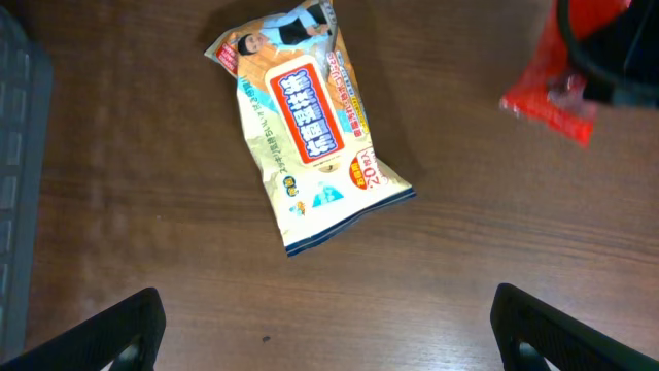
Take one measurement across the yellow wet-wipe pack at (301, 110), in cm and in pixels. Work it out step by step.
Real size ≈ 20.4 cm
Endpoints: (261, 18), (351, 223)
Size in the image = sqrt((351 - 261)^2 + (223 - 18)^2) = 224 px
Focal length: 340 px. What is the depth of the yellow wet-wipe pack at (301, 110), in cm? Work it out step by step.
Distance = focal length * real size / size in the image = 340 * 20.4 / 224 = 31.0 cm
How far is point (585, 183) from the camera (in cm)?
37.1
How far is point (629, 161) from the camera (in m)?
0.376
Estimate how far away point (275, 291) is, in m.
0.341
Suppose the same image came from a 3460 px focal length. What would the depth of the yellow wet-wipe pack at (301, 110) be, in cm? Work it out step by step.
Distance = focal length * real size / size in the image = 3460 * 20.4 / 224 = 315.1 cm
